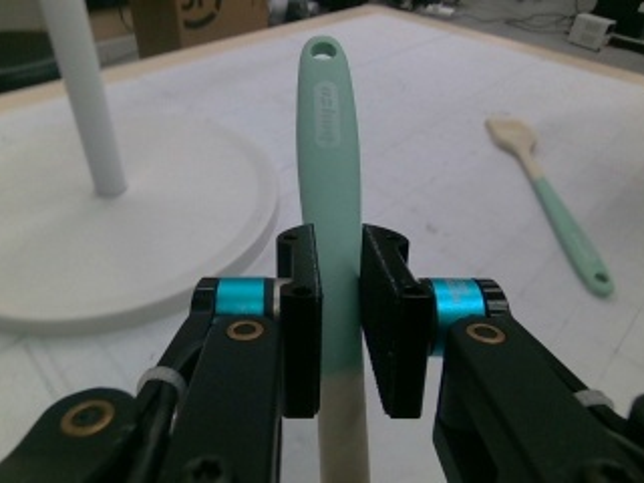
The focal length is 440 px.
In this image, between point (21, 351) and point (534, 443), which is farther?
point (21, 351)

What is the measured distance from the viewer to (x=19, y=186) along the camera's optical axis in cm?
25.8

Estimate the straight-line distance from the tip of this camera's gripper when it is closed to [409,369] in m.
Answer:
0.040

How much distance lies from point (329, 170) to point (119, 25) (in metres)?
2.756

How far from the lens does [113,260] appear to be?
0.716 ft

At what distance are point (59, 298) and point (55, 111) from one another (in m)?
0.242

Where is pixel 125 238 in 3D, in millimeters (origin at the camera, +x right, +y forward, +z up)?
(-107, 231, 2)

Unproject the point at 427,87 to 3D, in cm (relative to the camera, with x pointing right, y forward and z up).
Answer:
(10.6, 44.6, 15.6)

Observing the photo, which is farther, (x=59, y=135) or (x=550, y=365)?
(x=59, y=135)

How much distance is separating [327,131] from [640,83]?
22.87 inches

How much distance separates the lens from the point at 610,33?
2.561 meters

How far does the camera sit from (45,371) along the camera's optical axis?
181 mm

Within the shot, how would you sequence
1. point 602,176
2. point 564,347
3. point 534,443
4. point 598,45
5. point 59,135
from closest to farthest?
point 534,443, point 564,347, point 59,135, point 602,176, point 598,45

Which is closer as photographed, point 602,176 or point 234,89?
point 602,176

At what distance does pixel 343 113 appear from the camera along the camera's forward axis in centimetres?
11.2

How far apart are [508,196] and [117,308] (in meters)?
0.256

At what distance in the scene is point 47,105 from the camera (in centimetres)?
37.1

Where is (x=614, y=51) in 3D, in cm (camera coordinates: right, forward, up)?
(165.2, 255.1, 107.8)

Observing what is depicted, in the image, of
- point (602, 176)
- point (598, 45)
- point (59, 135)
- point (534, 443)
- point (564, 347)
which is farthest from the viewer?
point (598, 45)

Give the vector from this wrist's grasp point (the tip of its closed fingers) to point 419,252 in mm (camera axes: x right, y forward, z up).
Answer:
(52, 144, 0)

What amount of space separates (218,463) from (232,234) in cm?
20.2

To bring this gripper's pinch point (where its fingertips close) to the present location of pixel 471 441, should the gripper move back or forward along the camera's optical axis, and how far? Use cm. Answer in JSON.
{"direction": "back", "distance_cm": 4.3}

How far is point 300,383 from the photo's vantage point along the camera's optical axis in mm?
77

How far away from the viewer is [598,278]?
0.250 meters

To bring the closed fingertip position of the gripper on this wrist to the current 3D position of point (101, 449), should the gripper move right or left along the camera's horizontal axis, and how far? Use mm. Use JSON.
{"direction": "left", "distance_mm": 29}

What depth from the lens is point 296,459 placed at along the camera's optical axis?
0.538ft

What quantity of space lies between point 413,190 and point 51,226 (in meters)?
0.227
